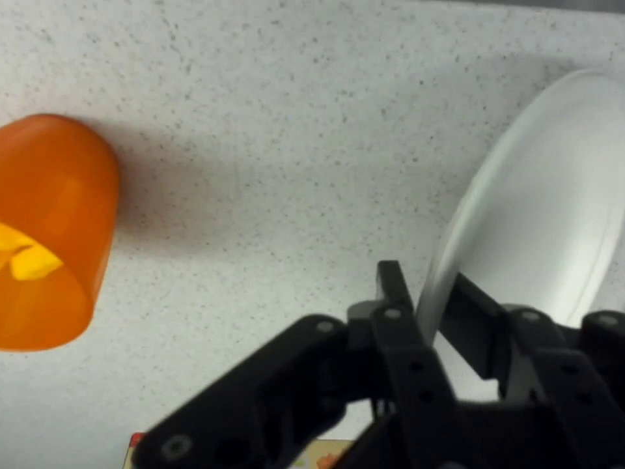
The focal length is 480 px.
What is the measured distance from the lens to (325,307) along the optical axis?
302 millimetres

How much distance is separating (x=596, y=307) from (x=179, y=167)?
0.862ft

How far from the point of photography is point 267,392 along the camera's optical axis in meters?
0.11

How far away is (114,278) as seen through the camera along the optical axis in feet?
0.95

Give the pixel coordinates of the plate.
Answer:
(555, 189)

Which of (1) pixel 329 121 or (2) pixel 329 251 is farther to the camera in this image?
(2) pixel 329 251

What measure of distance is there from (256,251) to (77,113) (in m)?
0.11

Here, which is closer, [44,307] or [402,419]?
[402,419]

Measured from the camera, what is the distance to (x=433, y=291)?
15.1 centimetres

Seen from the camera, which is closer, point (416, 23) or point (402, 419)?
point (402, 419)

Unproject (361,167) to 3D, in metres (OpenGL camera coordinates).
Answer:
(0.024, 0.033, -0.232)

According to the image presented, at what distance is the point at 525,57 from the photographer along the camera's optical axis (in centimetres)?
19.3

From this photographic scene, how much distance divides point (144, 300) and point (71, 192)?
13.4 centimetres

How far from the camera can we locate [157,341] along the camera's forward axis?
1.085ft

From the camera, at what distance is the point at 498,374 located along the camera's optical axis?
0.13 m

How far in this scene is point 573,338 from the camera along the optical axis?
119 millimetres

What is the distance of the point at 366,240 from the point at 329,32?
113mm

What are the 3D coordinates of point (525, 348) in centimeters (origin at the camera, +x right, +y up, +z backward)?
(5.1, -2.7, -11.2)
